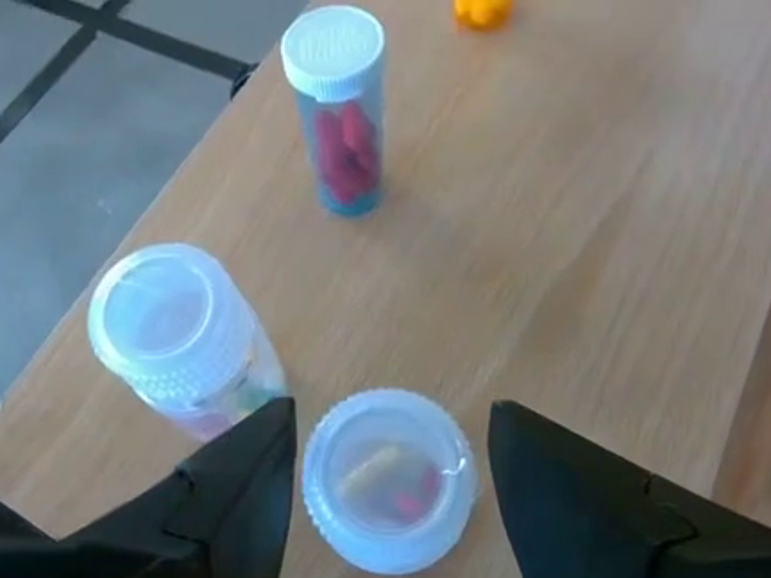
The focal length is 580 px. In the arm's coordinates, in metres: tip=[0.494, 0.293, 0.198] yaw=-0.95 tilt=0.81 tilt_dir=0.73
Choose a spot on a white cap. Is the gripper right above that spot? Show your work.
White cap: pixel (333, 38)
Spot straight below the gripper: (410, 483)
Gap right in the picture ~ -0.014 m
Gap up in the picture ~ 0.096 m
Picture right, in the arm's axes = (cos(yaw), sin(yaw)) = (cos(-0.95), sin(-0.95)) = (0.582, -0.813)
Picture up, in the arm's axes = (-sin(yaw), cos(yaw)) = (0.813, 0.582)
Move = gap right * picture right + gap up * picture up = -0.014 * (0.582, -0.813) + 0.096 * (0.813, 0.582) = (0.070, 0.067) m
New position = tip + move = (0.494, 0.293) + (0.070, 0.067) = (0.564, 0.360) m
Distance to move = sqrt(0.070**2 + 0.067**2) = 0.097 m
Lined up (within 0.02 m)? 0.097 >= 0.02, so no
